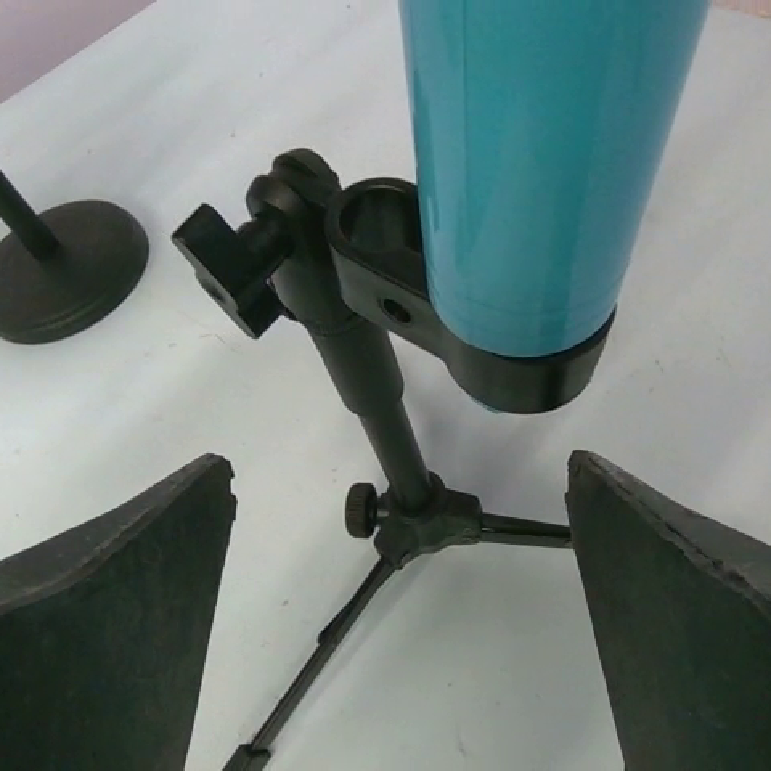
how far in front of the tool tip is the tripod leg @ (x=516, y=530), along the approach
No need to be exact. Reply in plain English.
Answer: About 52 millimetres.
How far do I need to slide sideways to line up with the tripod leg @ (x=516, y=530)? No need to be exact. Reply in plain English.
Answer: 47 millimetres to the right to line up with the tripod leg @ (x=516, y=530).
